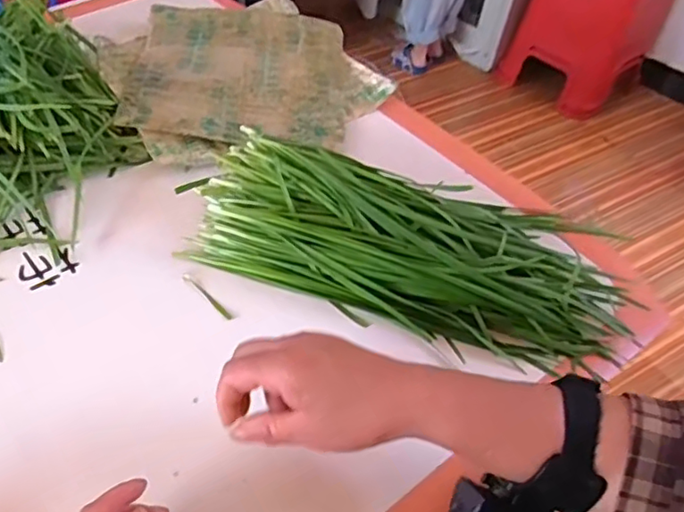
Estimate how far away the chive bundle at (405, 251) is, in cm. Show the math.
Opposite edges: (178, 188), (615, 311)
Actual size ~ 37.9 cm
Size in pixels = sqrt((615 - 178)**2 + (311 - 188)**2) = 454 px
Focal length ~ 590 px
Distance from the camera = focal length * actual size / size in pixels = 590 * 37.9 / 454 = 49.3 cm
